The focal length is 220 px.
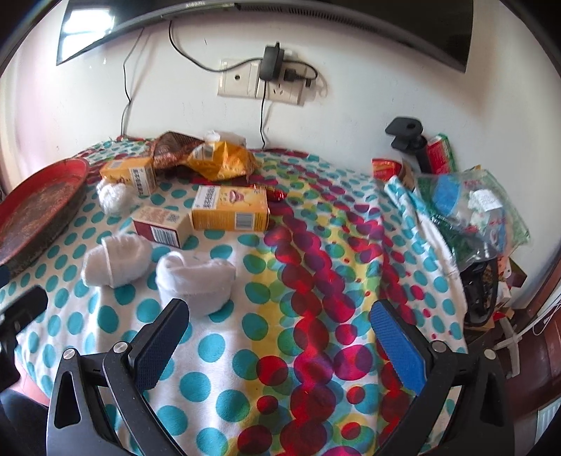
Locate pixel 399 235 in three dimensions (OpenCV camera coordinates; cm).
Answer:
(17.8, -0.4, 28.7)

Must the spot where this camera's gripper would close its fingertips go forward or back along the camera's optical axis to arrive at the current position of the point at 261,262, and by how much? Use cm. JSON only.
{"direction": "forward", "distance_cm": 8.5}

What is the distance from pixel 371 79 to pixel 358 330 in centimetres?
42.6

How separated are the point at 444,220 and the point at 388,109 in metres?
0.244

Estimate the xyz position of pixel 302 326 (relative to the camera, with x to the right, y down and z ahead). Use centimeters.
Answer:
(1.9, 7.3, 16.6)

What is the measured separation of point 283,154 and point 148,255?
0.354 m

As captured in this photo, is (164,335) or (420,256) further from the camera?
(420,256)

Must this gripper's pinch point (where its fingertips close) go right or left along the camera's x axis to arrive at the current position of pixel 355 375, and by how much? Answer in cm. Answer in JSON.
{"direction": "right", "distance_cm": 5.7}

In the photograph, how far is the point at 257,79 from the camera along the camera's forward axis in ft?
1.103

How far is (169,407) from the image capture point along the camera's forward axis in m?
0.102

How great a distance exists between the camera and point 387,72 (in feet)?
0.947

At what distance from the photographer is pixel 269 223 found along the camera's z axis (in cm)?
26.0

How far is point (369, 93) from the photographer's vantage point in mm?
328

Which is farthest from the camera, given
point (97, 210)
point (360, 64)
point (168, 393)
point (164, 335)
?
point (360, 64)

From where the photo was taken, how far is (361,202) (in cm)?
34.0

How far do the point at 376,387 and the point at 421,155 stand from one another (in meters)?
0.419

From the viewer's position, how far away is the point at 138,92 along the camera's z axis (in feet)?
1.152

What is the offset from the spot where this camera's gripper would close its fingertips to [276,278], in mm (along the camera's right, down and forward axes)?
(-4, 2, 71)

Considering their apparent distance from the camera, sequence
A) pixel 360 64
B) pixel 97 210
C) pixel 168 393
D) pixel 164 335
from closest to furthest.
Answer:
1. pixel 164 335
2. pixel 168 393
3. pixel 97 210
4. pixel 360 64

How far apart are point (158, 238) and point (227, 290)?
0.354 ft

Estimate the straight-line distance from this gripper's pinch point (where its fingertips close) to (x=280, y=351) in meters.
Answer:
0.057

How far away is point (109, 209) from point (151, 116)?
0.335m

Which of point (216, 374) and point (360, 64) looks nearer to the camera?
point (216, 374)

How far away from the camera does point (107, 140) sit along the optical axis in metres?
0.435

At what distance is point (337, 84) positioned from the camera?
0.329 m

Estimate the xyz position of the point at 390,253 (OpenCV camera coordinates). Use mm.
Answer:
(144, 21, 256)

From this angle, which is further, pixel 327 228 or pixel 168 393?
pixel 327 228
